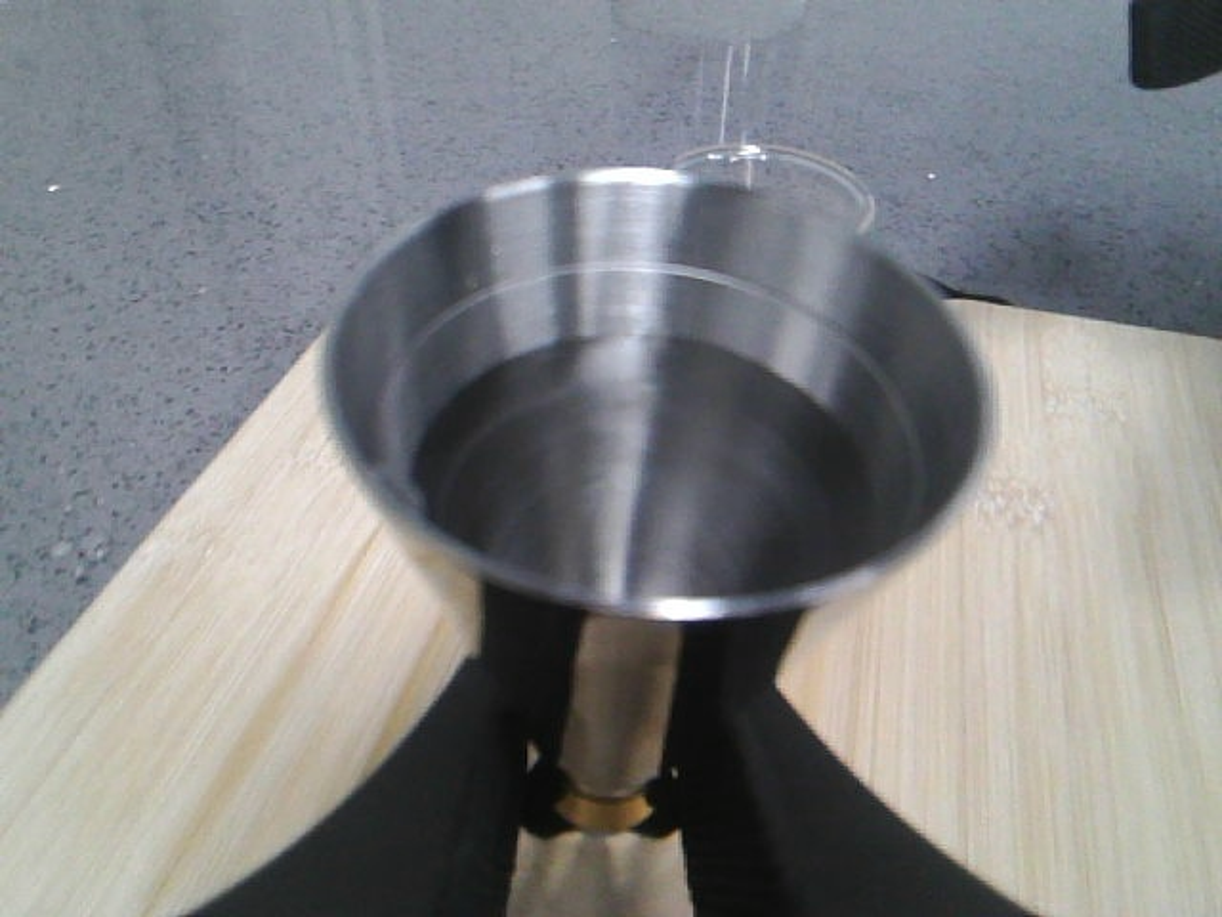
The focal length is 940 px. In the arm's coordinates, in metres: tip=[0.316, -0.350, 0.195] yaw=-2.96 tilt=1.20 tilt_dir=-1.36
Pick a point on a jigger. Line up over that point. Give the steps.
Jigger: at (652, 411)
Spot straight below the gripper: (608, 687)
Gap right in the picture ≈ 0.004 m
Gap up in the picture ≈ 0.002 m
Picture right, in the arm's axes = (cos(yaw), sin(yaw)) = (cos(-2.96), sin(-2.96)) = (-0.984, -0.181)
Picture up, in the arm's axes = (-sin(yaw), cos(yaw)) = (0.181, -0.984)
Move = gap right × picture right + gap up × picture up = 0.004 × (-0.984, -0.181) + 0.002 × (0.181, -0.984) = (-0.004, -0.003) m
Target = tip + move = (0.316, -0.350) + (-0.004, -0.003) = (0.312, -0.353) m
Distance to move = √((-0.004)² + (-0.003)²) = 0.005 m
Lined up already (within 0.02 m)? 0.005 < 0.02, so yes
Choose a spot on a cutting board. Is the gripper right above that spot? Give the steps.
Cutting board: at (1020, 688)
Spot straight below the gripper: (608, 687)
Gap right in the picture ≈ 0.079 m
Gap up in the picture ≈ 0.039 m
Picture right, in the arm's axes = (cos(yaw), sin(yaw)) = (cos(-2.96), sin(-2.96)) = (-0.984, -0.181)
Picture up, in the arm's axes = (-sin(yaw), cos(yaw)) = (0.181, -0.984)
Move = gap right × picture right + gap up × picture up = 0.079 × (-0.984, -0.181) + 0.039 × (0.181, -0.984) = (-0.071, -0.053) m
Target = tip + move = (0.316, -0.350) + (-0.071, -0.053) = (0.245, -0.403) m
Distance to move = √((-0.071)² + (-0.053)²) = 0.089 m
Lined up (within 0.02 m)? 0.089 ≥ 0.02, so no
